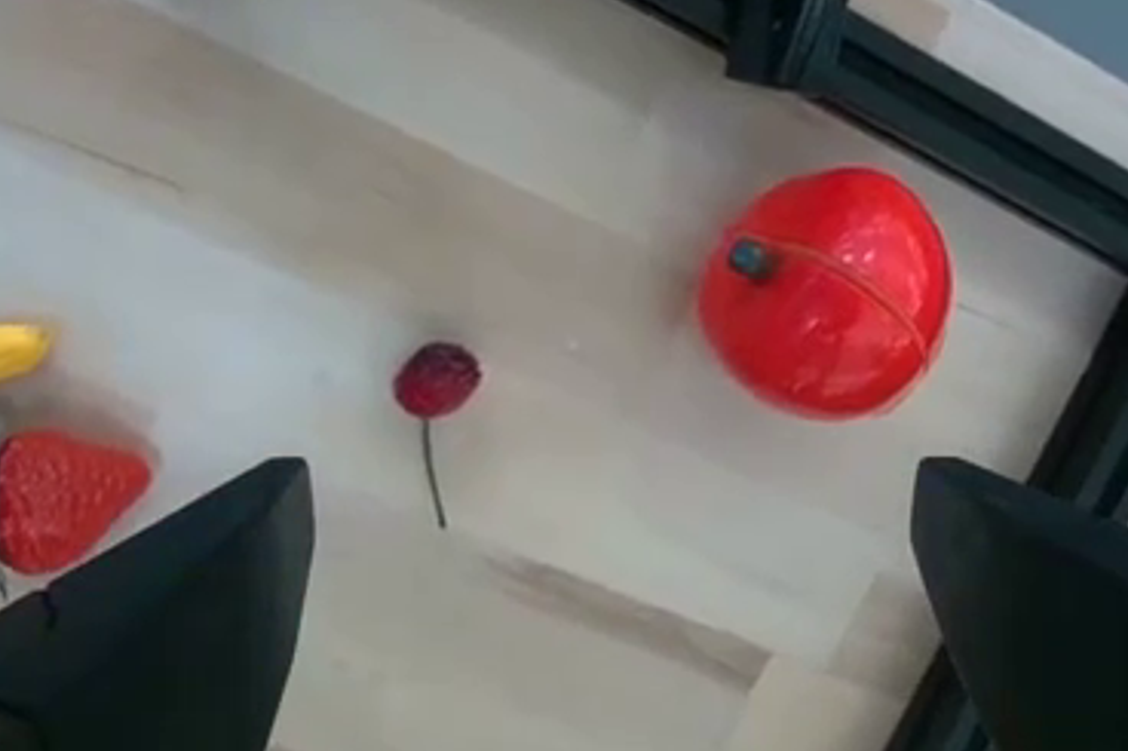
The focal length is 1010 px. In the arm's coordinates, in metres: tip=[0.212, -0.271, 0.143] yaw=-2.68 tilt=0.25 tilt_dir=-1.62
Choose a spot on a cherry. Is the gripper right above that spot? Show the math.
Cherry: at (439, 381)
Spot straight below the gripper: (513, 319)
Gap right in the picture ≈ -0.019 m
Gap up in the picture ≈ -0.012 m
Picture right, in the arm's axes = (cos(yaw), sin(yaw)) = (cos(-2.68), sin(-2.68)) = (-0.895, -0.445)
Picture up, in the arm's axes = (-sin(yaw), cos(yaw)) = (0.445, -0.895)
Move = gap right × picture right + gap up × picture up = -0.019 × (-0.895, -0.445) + (-0.012) × (0.445, -0.895) = (0.012, 0.019) m
Goal = tip + move = (0.212, -0.271) + (0.012, 0.019) = (0.224, -0.252) m
Distance to move = √(0.012² + 0.019²) = 0.022 m
Lined up (within 0.02 m)? 0.022 ≥ 0.02, so no
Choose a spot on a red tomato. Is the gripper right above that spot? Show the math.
Red tomato: at (826, 292)
Spot straight below the gripper: (513, 319)
Gap right in the picture ≈ 0.064 m
Gap up in the picture ≈ 0.012 m
Picture right, in the arm's axes = (cos(yaw), sin(yaw)) = (cos(-2.68), sin(-2.68)) = (-0.895, -0.445)
Picture up, in the arm's axes = (-sin(yaw), cos(yaw)) = (0.445, -0.895)
Move = gap right × picture right + gap up × picture up = 0.064 × (-0.895, -0.445) + 0.012 × (0.445, -0.895) = (-0.052, -0.039) m
Goal = tip + move = (0.212, -0.271) + (-0.052, -0.039) = (0.160, -0.310) m
Distance to move = √((-0.052)² + (-0.039)²) = 0.065 m
Lined up (within 0.02 m)? 0.065 ≥ 0.02, so no
